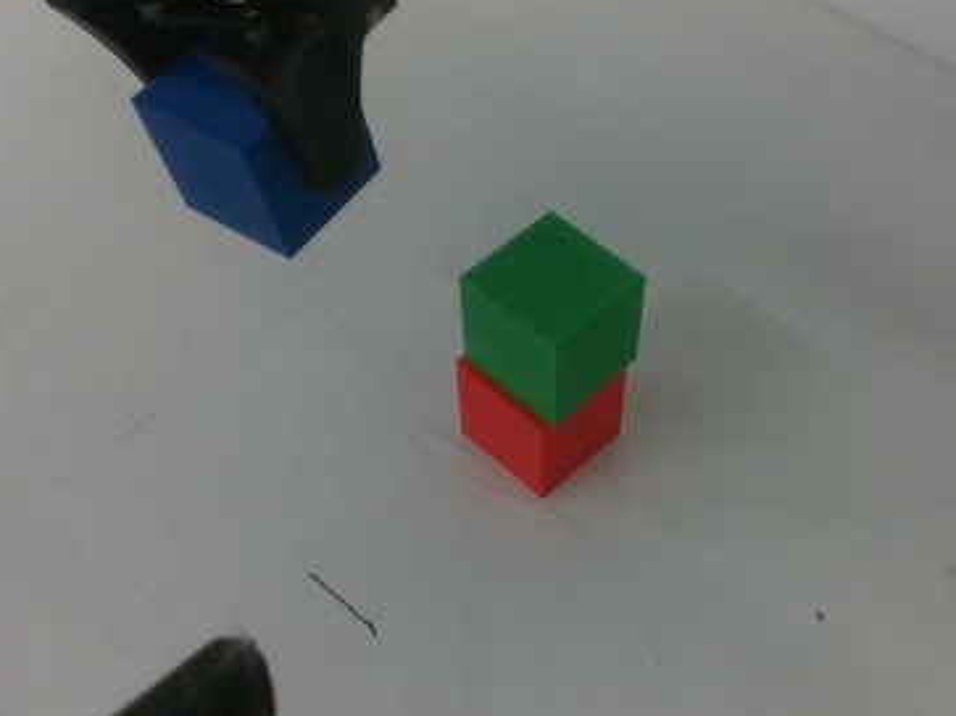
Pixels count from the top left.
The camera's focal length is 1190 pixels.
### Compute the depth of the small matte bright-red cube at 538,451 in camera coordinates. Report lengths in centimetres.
around 48.3 centimetres

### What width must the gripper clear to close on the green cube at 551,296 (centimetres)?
around 6.7 centimetres

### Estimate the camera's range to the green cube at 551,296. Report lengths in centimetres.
around 43.5 centimetres

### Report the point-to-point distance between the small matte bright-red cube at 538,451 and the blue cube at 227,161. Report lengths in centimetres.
around 18.2 centimetres

